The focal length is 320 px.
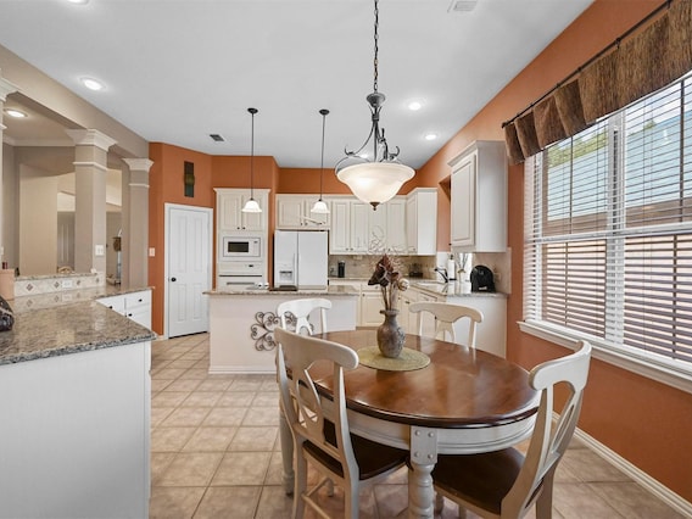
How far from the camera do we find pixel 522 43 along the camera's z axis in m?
2.42

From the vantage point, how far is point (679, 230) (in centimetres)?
162

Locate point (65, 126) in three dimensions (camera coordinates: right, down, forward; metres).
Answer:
(-2.95, -1.40, 3.17)

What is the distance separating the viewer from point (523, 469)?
0.96 m

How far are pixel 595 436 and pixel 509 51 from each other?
2.77 metres

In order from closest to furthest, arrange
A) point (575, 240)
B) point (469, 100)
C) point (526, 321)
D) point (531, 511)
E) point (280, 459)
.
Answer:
1. point (531, 511)
2. point (280, 459)
3. point (575, 240)
4. point (526, 321)
5. point (469, 100)

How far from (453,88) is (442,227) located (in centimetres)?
208

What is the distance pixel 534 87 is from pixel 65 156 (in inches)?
240

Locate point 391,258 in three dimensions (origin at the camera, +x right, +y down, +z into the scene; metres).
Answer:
(0.21, 0.00, 1.51)

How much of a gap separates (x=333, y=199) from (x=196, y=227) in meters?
2.25

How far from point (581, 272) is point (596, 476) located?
1.22 meters

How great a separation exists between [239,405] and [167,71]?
116 inches

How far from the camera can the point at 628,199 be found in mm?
1921

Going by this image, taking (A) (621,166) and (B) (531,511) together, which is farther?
(A) (621,166)

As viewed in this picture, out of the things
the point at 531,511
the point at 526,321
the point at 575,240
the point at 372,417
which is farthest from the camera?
the point at 526,321

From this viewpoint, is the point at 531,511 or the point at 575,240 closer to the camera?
the point at 531,511

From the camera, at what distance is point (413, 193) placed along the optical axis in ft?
16.8

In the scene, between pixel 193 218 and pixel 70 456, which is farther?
pixel 193 218

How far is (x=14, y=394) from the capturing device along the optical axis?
1.05 m

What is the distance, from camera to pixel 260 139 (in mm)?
4332

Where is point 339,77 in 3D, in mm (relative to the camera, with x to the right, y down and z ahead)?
(-69, -1626, 2834)

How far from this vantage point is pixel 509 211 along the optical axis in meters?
2.96

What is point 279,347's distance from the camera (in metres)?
1.29
